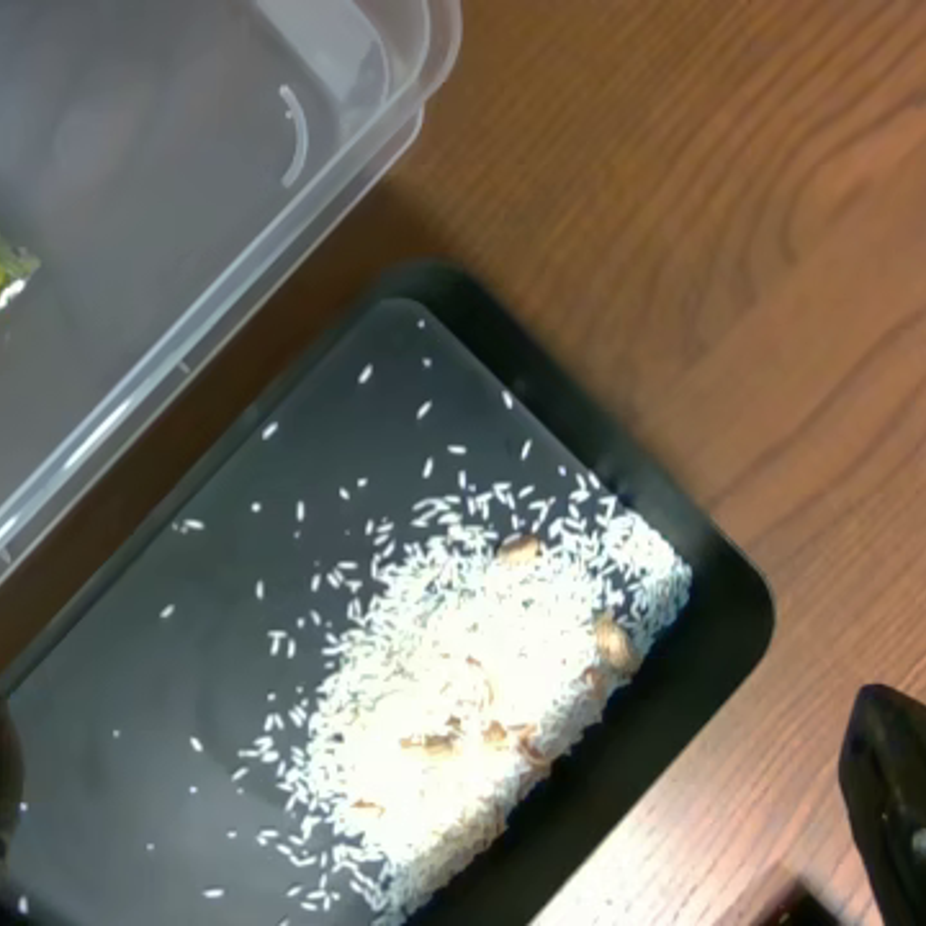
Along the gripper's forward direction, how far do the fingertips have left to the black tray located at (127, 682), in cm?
~15.4 cm.
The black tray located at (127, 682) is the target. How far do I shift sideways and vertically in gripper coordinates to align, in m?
Left 0.099 m and down 0.116 m.
